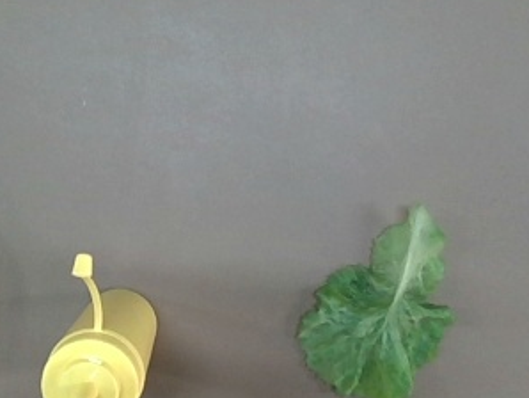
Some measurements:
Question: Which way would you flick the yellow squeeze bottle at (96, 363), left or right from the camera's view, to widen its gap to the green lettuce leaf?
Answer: Left.

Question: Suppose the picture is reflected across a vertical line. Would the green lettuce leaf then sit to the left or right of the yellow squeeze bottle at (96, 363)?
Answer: Left.

